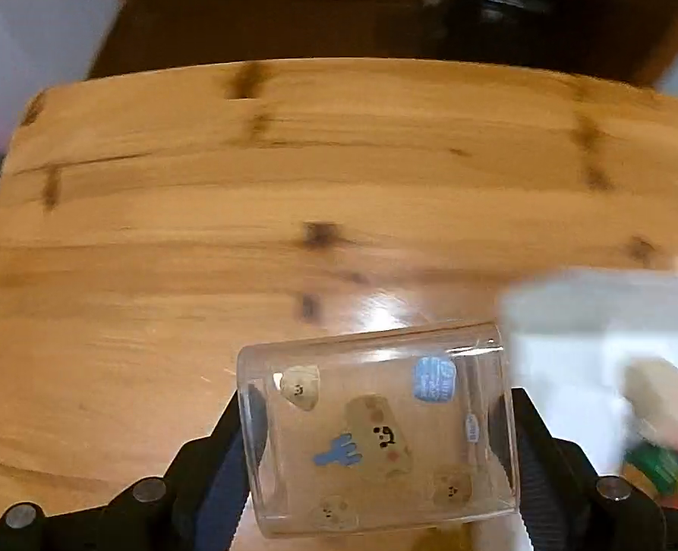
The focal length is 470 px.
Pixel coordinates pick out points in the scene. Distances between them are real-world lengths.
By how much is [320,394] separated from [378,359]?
0.55 inches

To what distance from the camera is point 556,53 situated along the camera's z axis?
0.860 m

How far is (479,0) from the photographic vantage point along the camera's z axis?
771 mm

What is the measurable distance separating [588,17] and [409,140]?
726 millimetres

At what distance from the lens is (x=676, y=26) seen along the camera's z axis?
0.483m

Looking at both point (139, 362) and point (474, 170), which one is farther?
point (474, 170)

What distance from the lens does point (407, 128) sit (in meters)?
0.322

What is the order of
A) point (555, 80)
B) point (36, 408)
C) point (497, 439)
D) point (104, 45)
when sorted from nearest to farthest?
point (497, 439) → point (36, 408) → point (555, 80) → point (104, 45)

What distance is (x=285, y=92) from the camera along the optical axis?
0.333m

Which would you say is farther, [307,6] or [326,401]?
[307,6]

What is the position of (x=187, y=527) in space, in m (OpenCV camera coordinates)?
(-0.026, 0.042, 0.067)

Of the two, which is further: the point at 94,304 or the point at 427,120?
the point at 427,120

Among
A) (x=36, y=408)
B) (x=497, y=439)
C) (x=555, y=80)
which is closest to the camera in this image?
(x=497, y=439)

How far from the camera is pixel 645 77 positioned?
0.609m

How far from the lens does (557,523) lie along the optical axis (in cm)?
6.7

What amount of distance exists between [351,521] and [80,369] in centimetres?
25.5

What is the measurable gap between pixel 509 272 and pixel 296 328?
5.54 inches

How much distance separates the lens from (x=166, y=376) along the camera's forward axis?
27.2 centimetres

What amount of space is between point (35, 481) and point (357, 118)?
347mm

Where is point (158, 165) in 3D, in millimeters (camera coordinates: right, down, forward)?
(-132, -80, 316)

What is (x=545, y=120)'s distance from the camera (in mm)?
326

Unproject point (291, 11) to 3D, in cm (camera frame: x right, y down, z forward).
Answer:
(-15.4, -77.8, 121.6)

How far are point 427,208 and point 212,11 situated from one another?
4.202 ft
